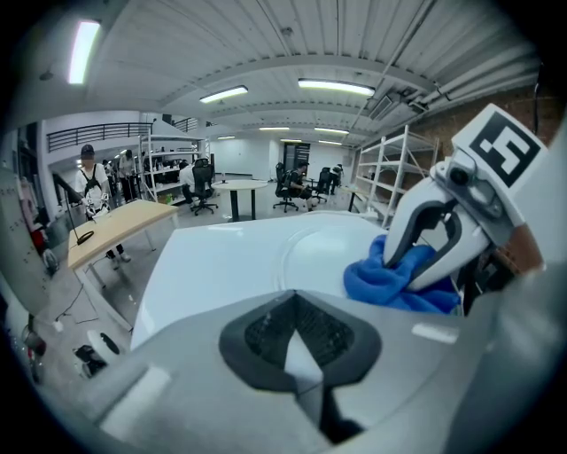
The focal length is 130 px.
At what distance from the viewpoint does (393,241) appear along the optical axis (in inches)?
4.43

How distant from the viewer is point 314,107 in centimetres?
277.6

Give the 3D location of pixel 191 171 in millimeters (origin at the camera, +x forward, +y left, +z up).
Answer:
(2146, 1901, 1053)

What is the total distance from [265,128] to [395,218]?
18.603ft

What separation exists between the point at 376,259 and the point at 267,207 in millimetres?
3242

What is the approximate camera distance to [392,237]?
11.6 cm

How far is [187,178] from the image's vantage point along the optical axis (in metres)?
2.16

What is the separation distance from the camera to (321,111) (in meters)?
2.81

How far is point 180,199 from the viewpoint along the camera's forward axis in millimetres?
2953

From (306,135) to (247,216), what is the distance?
408.6 centimetres

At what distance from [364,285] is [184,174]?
3.11 m

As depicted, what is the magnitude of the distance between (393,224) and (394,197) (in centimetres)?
217.4

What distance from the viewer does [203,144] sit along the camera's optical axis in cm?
331.1

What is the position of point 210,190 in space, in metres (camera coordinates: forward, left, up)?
(2.597, 1.717, 0.768)

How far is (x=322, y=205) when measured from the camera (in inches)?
150.61

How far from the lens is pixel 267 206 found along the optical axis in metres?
3.34

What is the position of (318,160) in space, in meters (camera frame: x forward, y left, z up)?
(4.902, -1.182, 2.607)
